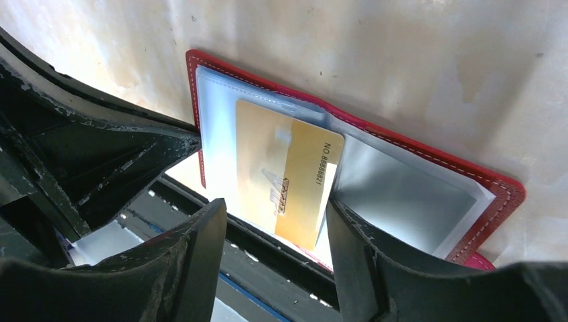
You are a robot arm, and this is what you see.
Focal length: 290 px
The horizontal offset in the image from the tool tip to the yellow-orange credit card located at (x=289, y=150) is 6mm right.
The horizontal offset in the image from the tool tip to the red cover located at (x=508, y=189) is 83mm right.
Ignoring sideways offset, the yellow-orange credit card is ahead of the fingertips along the approach axis by 13mm.
